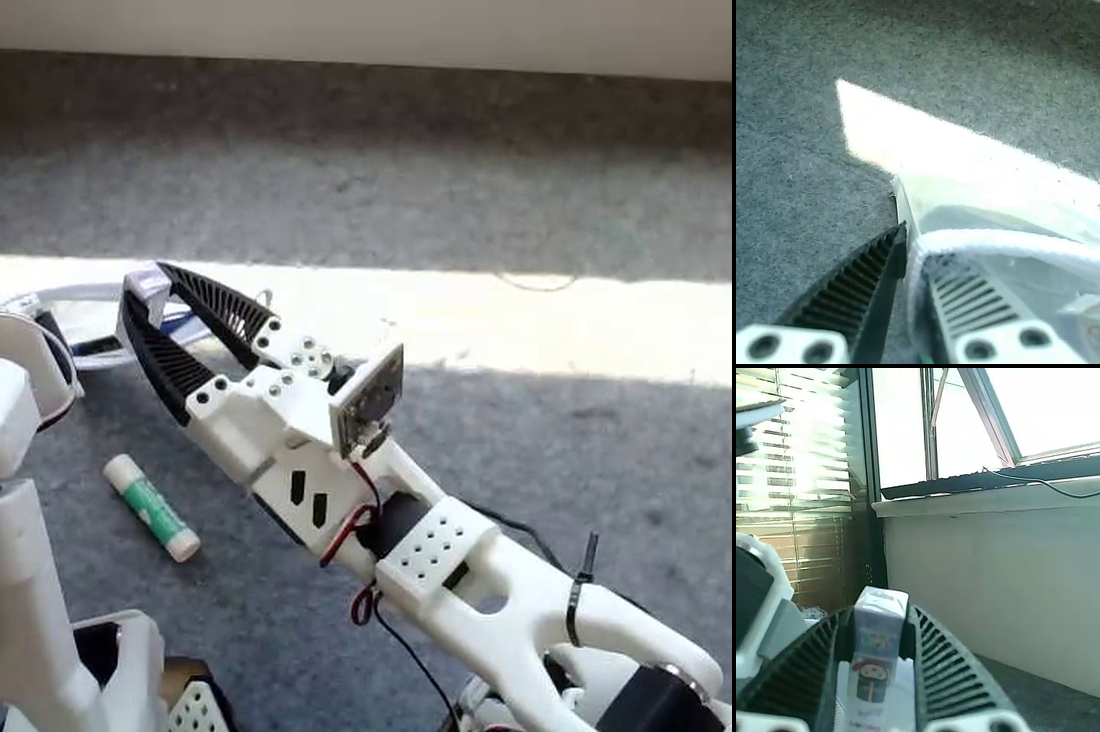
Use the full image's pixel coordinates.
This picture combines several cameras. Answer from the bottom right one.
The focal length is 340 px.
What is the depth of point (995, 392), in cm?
89.7
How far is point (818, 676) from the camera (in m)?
0.090
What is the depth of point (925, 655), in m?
0.099
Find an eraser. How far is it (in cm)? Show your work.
Location: (875, 652)
Opposite edges: (852, 658), (896, 664)
Apparent size = √((896 - 852)² + (664 - 658)²) = 44 px
Actual size ≈ 1.6 cm
Depth = focal length · actual size / apparent size = 340 · 1.6 / 44 = 12.4 cm
